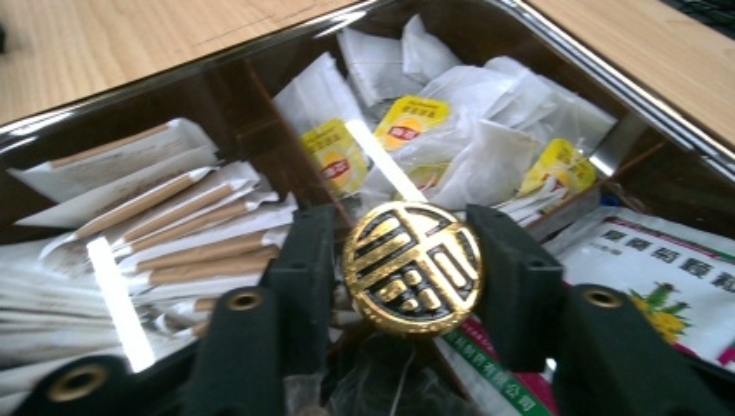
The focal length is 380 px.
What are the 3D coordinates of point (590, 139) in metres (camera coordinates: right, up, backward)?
(0.100, 0.030, -0.167)

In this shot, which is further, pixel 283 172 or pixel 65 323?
pixel 283 172

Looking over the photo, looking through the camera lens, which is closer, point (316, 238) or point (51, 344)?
point (316, 238)

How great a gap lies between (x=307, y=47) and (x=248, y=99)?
37mm

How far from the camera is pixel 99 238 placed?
5.58 inches

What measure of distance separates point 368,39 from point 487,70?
0.059 metres

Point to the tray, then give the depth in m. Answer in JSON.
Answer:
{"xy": [609, 96], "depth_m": 0.159}

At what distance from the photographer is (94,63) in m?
0.246

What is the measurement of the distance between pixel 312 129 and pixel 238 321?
120 millimetres

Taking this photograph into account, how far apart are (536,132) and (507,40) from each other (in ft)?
0.180

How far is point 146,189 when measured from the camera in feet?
0.491

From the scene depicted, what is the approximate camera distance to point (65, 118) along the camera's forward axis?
14.0 cm

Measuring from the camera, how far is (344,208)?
138mm

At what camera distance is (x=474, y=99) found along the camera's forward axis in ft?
0.516

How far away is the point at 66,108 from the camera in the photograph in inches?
5.57

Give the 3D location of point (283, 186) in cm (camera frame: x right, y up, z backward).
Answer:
(-3.6, 0.9, -16.3)

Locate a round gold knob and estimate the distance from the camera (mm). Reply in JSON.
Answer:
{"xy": [411, 267], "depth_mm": 85}

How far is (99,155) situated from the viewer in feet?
0.473

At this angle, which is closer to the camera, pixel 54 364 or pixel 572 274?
pixel 54 364
